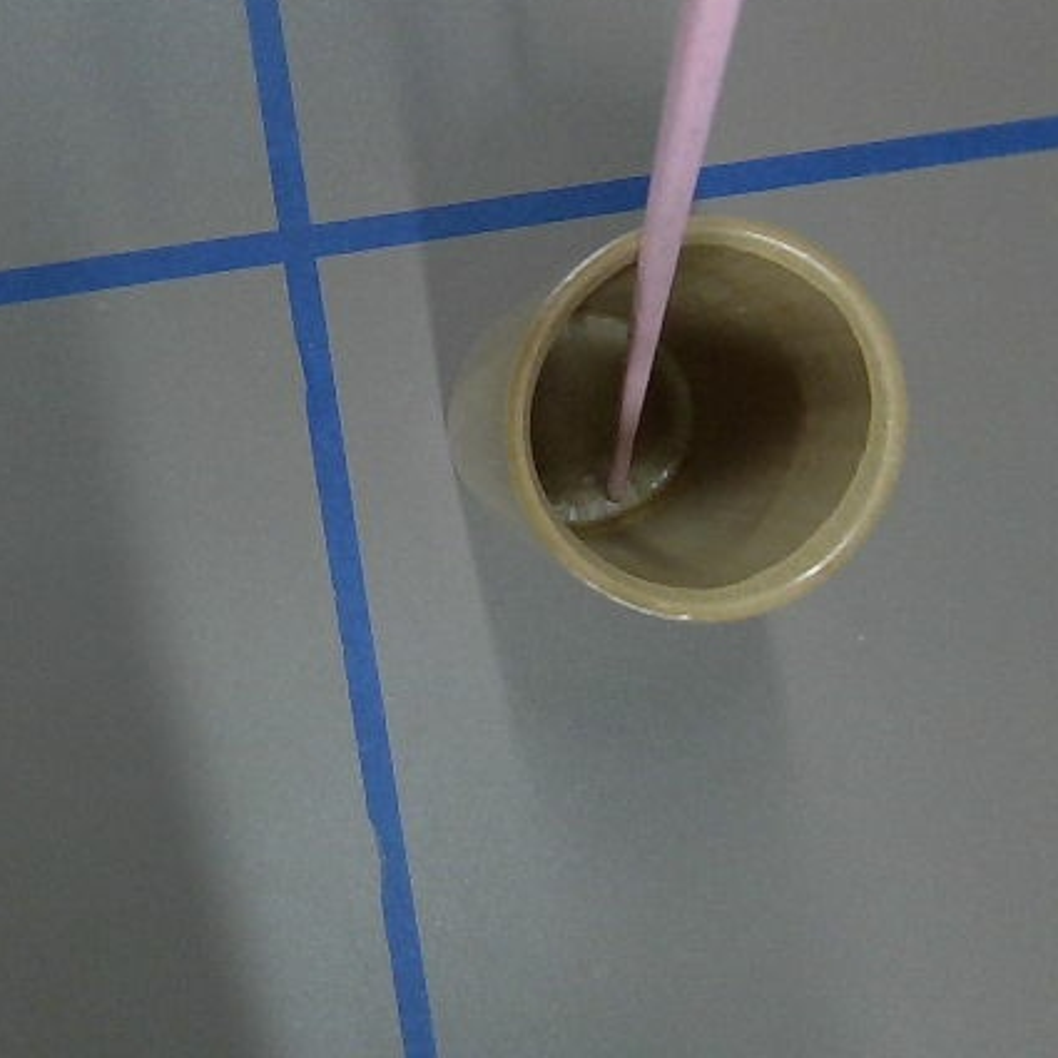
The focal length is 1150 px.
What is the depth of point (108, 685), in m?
0.357
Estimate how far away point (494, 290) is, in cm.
35.5
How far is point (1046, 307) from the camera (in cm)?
36.3
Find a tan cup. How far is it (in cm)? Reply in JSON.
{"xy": [767, 459], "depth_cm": 28.7}
